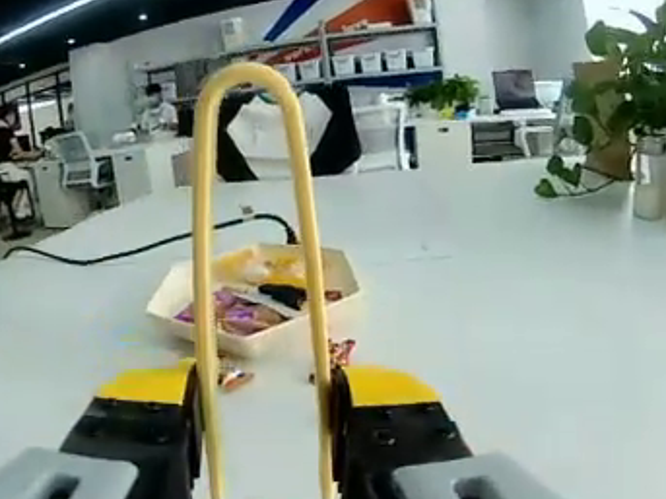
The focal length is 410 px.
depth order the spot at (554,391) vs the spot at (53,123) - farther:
the spot at (53,123)
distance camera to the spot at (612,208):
0.56 m
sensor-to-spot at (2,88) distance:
3.95 m
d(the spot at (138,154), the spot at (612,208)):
3.37 m
